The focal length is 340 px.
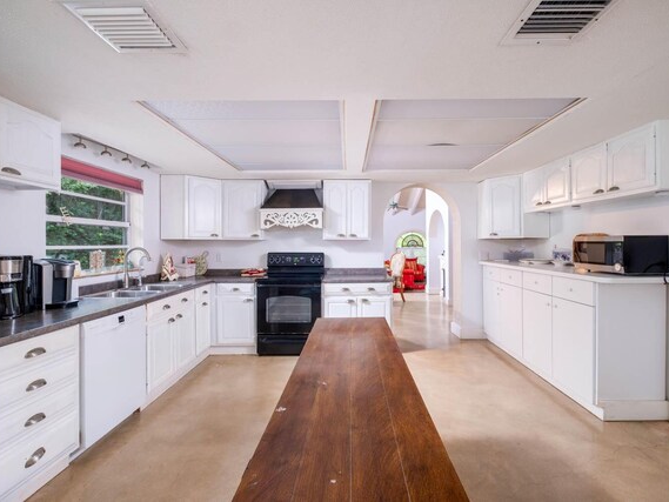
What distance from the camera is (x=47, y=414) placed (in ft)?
6.20

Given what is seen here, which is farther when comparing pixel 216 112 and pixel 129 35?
pixel 216 112

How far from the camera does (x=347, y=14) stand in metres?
1.31

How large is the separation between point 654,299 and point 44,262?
14.3 feet

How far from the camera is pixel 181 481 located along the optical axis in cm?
193

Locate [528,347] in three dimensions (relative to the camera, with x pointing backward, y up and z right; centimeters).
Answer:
(-342, -100, 201)

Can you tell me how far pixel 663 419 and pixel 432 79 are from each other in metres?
3.04

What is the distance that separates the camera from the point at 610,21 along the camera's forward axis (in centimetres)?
131

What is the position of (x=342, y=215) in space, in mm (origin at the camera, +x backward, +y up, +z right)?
(-4335, 454, 113)

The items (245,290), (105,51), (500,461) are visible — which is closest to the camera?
(105,51)

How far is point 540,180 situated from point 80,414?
453 centimetres

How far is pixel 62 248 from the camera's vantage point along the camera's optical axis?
2832 millimetres

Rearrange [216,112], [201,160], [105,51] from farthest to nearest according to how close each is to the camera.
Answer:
[201,160], [216,112], [105,51]

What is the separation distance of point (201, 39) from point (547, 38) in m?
1.49

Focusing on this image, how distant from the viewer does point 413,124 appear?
2.52m

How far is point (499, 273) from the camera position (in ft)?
13.5

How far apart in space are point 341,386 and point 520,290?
305cm

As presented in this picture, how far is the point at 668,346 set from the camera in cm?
249

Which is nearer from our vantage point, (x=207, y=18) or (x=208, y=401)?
(x=207, y=18)

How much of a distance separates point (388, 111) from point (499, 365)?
293 cm

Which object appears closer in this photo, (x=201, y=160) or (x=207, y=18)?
(x=207, y=18)

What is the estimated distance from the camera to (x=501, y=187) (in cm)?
425

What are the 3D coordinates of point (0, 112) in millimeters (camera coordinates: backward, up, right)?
(-1982, 785, -1883)
